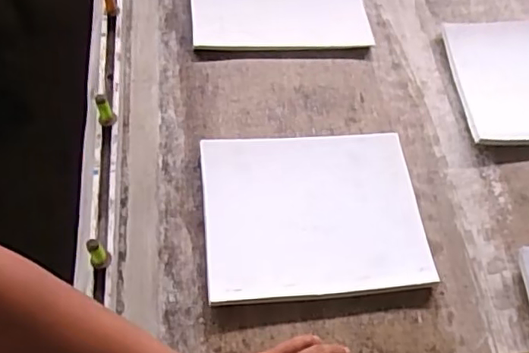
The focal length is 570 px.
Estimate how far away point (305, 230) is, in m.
0.717
